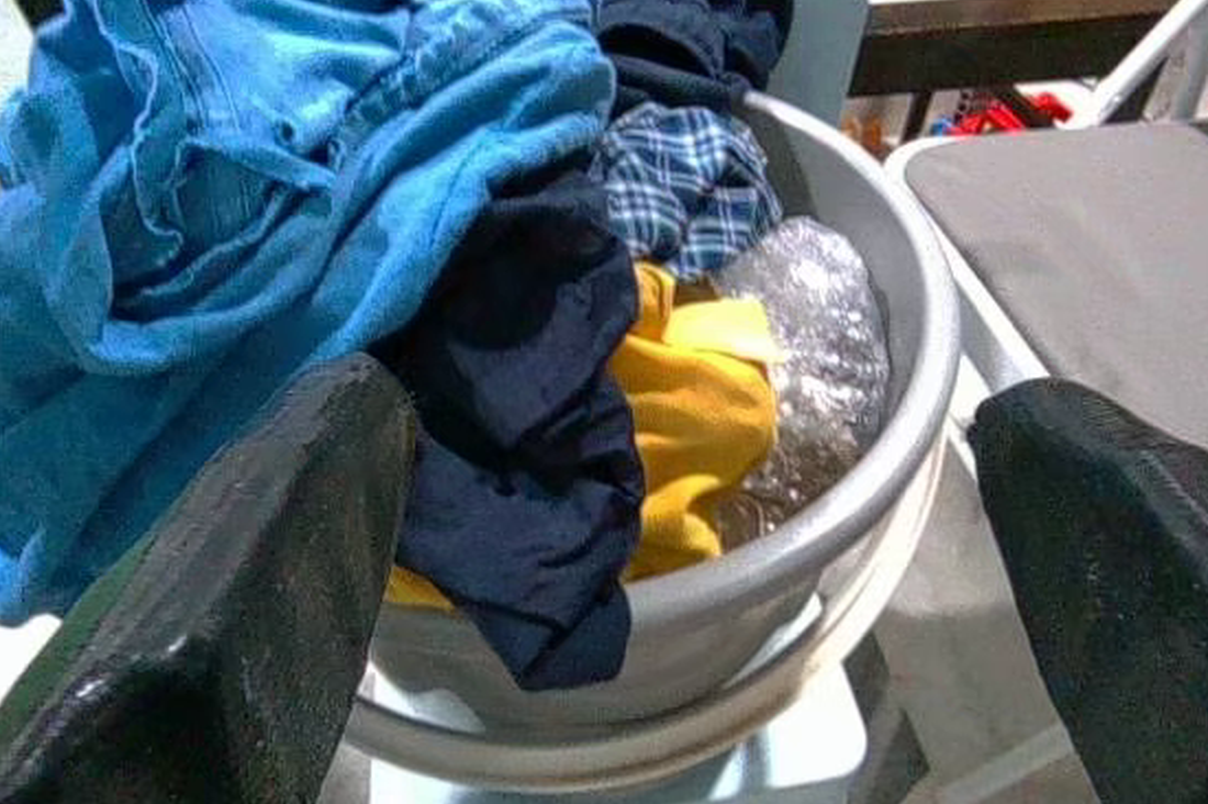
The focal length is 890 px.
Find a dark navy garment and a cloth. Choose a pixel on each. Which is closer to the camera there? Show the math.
Dark navy garment: pixel (521, 523), depth ~ 24.6 cm
Cloth: pixel (692, 203), depth ~ 34.6 cm
Comparison: 24.6 < 34.6
Closer: dark navy garment
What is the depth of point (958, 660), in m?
0.91
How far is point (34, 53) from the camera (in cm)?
23.4
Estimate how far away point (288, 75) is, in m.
0.25
